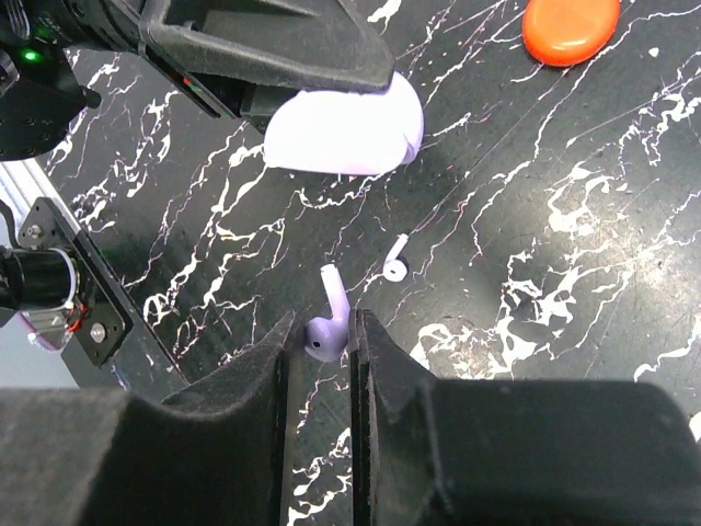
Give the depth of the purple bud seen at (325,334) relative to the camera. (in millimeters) 141 millimeters.
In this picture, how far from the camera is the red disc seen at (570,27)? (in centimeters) 23.9 centimeters.
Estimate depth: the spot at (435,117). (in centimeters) 29.2 centimeters.
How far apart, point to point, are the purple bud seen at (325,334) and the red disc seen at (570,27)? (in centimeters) 22.6 centimeters.
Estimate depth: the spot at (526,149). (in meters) 0.268 meters.
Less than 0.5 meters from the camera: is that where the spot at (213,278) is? Yes.
